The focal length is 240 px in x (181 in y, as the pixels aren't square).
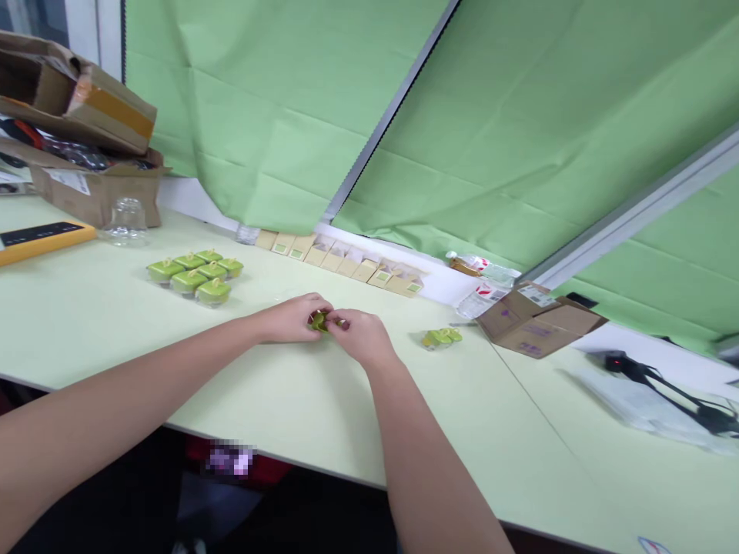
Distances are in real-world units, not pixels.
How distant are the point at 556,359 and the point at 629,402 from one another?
158mm

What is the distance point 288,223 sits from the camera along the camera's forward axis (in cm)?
61.2

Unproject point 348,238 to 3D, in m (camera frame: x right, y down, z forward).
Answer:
(-0.065, -0.151, 0.723)

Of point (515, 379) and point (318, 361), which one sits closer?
point (318, 361)

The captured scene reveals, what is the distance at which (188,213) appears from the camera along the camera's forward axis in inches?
25.27

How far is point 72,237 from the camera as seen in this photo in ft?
1.110

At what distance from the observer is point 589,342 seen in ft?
3.170

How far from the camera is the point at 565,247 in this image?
2.822 feet

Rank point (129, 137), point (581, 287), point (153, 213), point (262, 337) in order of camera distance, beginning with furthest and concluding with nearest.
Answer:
point (581, 287)
point (153, 213)
point (129, 137)
point (262, 337)

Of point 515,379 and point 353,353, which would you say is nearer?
point 353,353

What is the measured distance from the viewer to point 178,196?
24.22 inches

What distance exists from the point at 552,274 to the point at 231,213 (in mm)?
1009

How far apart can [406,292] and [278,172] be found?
56.3 centimetres

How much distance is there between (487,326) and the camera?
768 millimetres

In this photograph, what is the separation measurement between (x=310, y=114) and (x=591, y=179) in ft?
2.396

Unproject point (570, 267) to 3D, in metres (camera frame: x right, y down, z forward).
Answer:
(0.612, -0.042, 0.878)

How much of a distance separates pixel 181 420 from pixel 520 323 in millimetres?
737

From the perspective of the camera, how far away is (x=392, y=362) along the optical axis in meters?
0.336

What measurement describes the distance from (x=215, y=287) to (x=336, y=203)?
492 millimetres

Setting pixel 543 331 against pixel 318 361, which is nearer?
pixel 318 361

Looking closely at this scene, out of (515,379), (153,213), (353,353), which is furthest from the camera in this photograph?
(515,379)

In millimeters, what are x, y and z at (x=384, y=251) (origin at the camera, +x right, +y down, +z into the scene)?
(40, -102, 762)

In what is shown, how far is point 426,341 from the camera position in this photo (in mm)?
553
